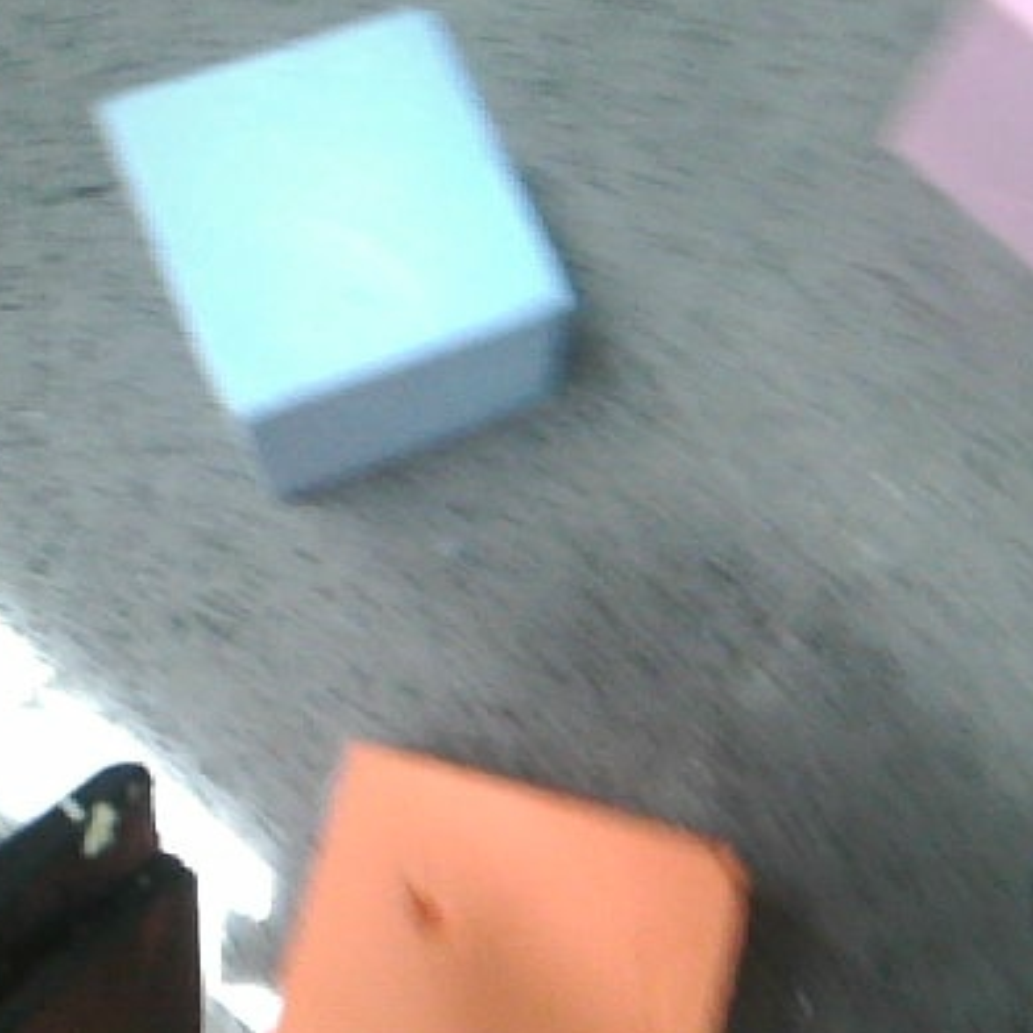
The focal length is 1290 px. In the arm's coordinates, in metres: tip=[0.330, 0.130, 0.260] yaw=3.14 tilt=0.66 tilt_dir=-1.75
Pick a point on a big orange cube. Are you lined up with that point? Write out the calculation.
Big orange cube: at (507, 976)
Going straight down, the gripper lands at: (541, 861)
Gap right in the image: about -0.005 m
Gap up in the image: about -0.016 m
Image right, in the arm's axes = (cos(yaw), sin(yaw)) = (cos(3.14), sin(3.14)) = (-1.000, 0.002)
Image up, in the arm's axes = (-sin(yaw), cos(yaw)) = (-0.002, -1.000)
Move = gap right * image right + gap up * image up = -0.005 * (-1.000, 0.002) + (-0.016) * (-0.002, -1.000) = (0.005, 0.016) m
Target = tip + move = (0.330, 0.130) + (0.005, 0.016) = (0.335, 0.146) m
Distance to move = sqrt(0.005^2 + 0.016^2) = 0.017 m
Lined up (within 0.02 m)? 0.017 < 0.02, so yes
